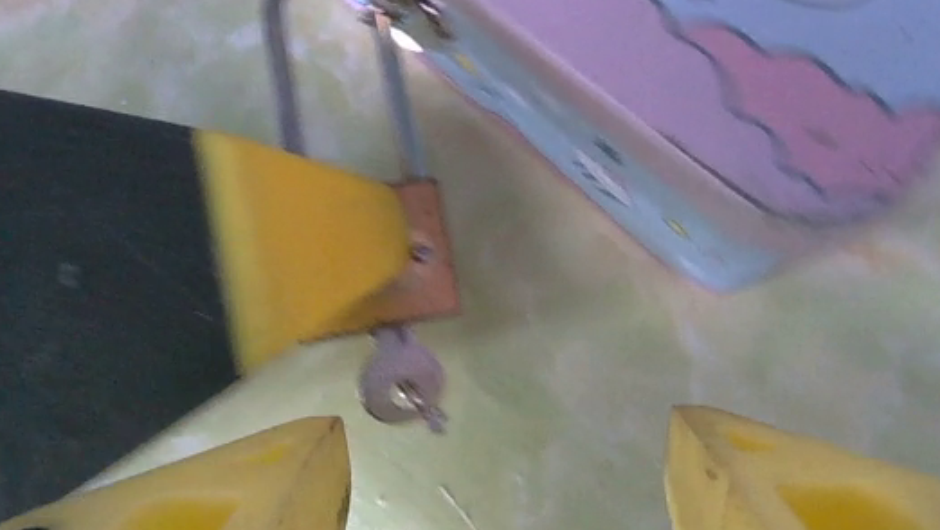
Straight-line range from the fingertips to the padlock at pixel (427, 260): 4.5 cm.
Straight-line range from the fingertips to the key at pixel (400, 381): 4.6 cm.
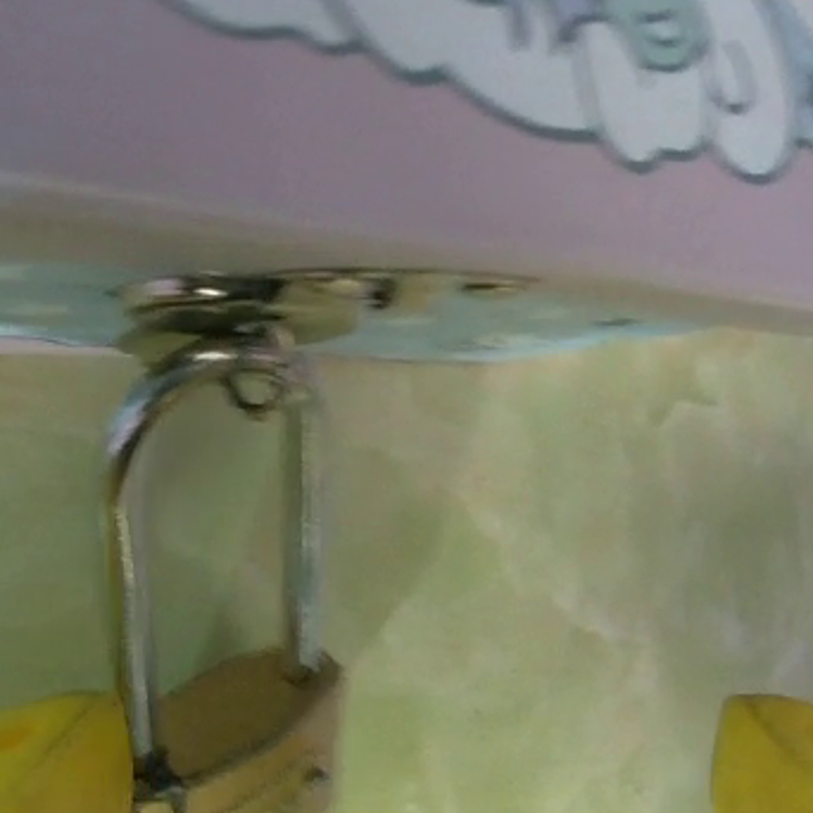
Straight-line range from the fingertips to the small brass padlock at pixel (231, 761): 2.4 cm.
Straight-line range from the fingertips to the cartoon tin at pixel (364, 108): 6.2 cm.
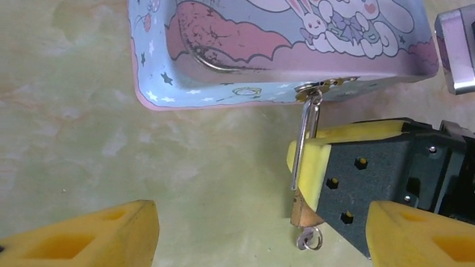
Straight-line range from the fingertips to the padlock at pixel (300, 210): 10.7 cm.
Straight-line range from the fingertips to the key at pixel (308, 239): 12.6 cm.
